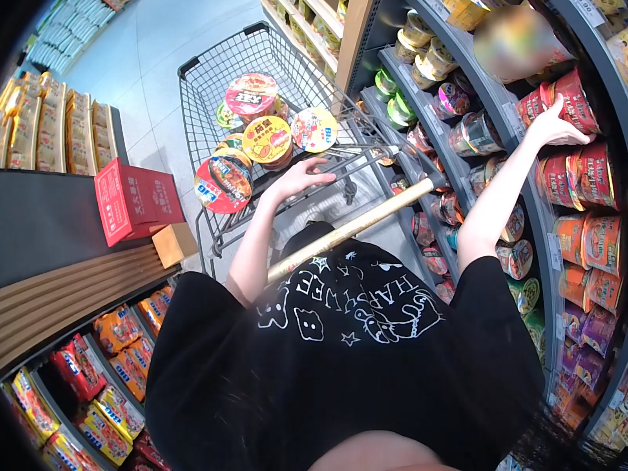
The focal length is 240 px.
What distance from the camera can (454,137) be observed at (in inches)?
23.42

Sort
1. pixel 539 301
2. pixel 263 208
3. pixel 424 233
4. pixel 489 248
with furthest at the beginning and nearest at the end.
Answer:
pixel 424 233 → pixel 539 301 → pixel 263 208 → pixel 489 248

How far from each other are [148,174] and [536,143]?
145.9 cm

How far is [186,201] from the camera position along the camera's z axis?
130.1cm

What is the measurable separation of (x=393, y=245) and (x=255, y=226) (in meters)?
1.105

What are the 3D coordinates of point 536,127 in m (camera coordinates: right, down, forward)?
(0.356, -0.181, 0.234)

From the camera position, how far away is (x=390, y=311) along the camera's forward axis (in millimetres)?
275

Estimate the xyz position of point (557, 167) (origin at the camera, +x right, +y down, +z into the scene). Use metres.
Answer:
(0.473, -0.140, 0.274)

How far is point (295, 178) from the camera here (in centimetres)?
42.9

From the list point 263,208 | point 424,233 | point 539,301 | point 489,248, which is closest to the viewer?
point 489,248

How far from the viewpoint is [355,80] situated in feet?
2.671

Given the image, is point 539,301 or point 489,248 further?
point 539,301

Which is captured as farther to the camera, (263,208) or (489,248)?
(263,208)

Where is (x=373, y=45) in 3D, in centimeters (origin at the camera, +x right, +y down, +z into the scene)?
(16.9, -61.1, 57.8)

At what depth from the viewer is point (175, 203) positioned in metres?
1.254

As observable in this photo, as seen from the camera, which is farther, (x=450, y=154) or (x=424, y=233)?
(x=424, y=233)

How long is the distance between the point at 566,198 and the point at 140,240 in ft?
5.498

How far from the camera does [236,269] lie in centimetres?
37.1

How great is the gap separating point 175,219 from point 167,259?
238 millimetres

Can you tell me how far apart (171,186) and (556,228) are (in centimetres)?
170.0

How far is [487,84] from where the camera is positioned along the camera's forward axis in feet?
1.096

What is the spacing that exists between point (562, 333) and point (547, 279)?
218mm

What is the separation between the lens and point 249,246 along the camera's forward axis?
1.254 ft
